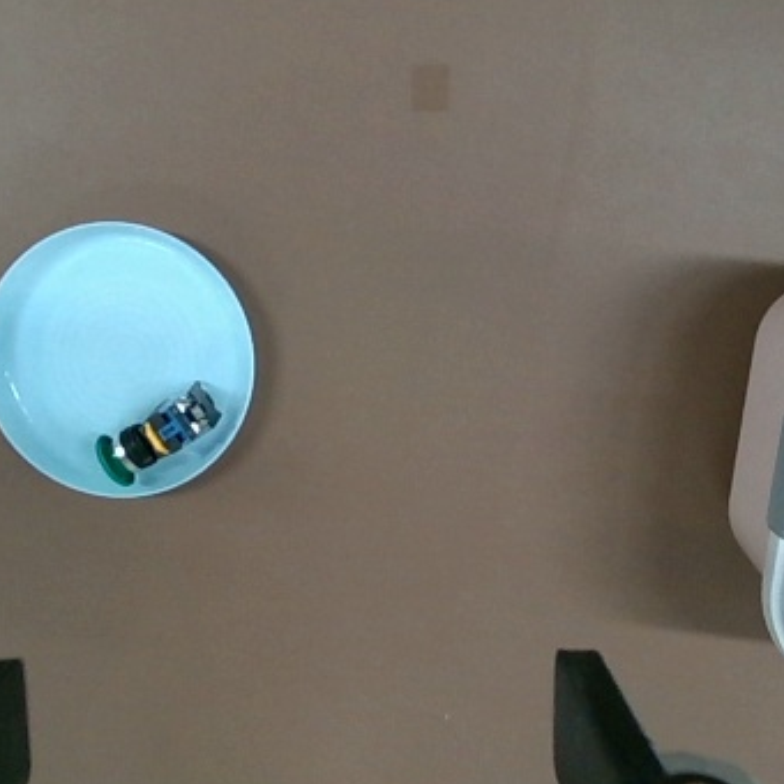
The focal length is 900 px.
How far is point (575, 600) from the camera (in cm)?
61.6
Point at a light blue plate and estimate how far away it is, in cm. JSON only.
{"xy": [111, 314], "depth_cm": 60.3}
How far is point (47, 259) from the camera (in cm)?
59.3
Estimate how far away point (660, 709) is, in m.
0.623
